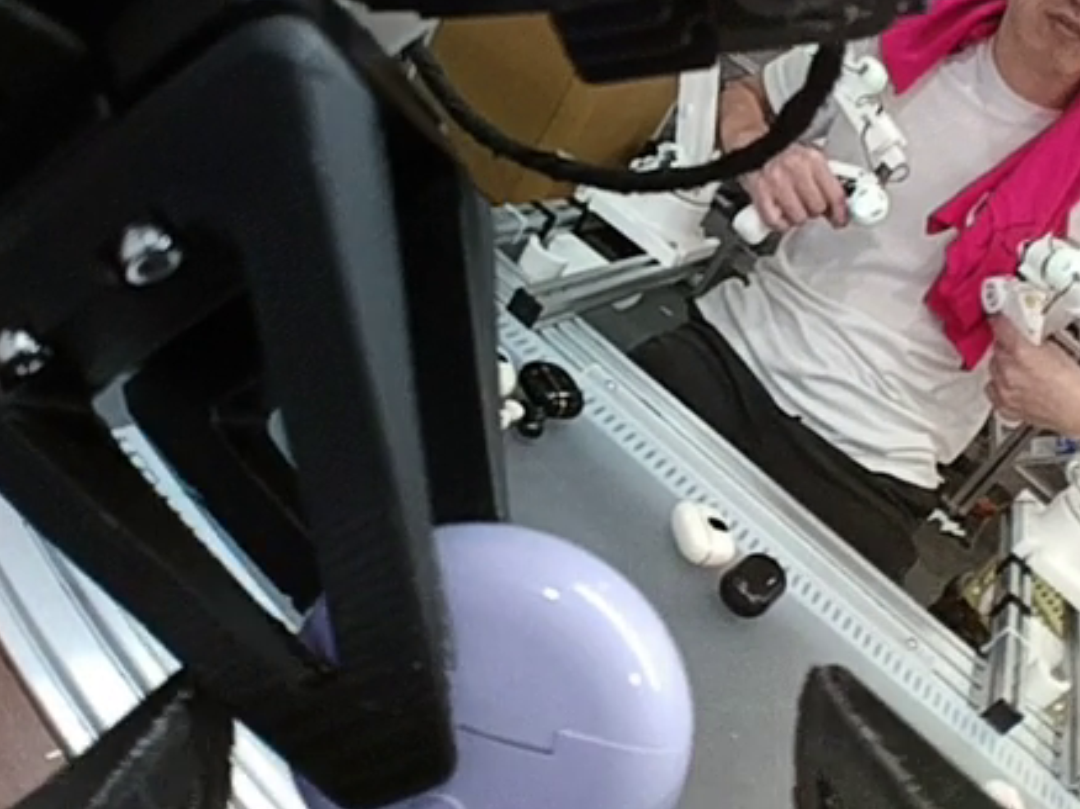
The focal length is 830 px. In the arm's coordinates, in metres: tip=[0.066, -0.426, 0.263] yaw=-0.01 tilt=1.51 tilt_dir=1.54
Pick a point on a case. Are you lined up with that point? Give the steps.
Case: pixel (558, 704)
Spot straight below the gripper: (514, 717)
Offset right in the image: about 0.000 m
Offset up in the image: about -0.006 m
Image right, in the arm's axes = (cos(yaw), sin(yaw)) = (cos(-0.01), sin(-0.01)) = (1.000, -0.010)
Image up, in the arm's axes = (-sin(yaw), cos(yaw)) = (0.010, 1.000)
Move = offset right * image right + offset up * image up = 0.000 * (1.000, -0.010) + (-0.006) * (0.010, 1.000) = (0.000, -0.006) m
Target = tip + move = (0.066, -0.426) + (0.000, -0.006) = (0.066, -0.432) m
Distance to move = sqrt(0.000^2 + (-0.006)^2) = 0.006 m
Lined up (within 0.02 m)? 0.006 < 0.02, so yes
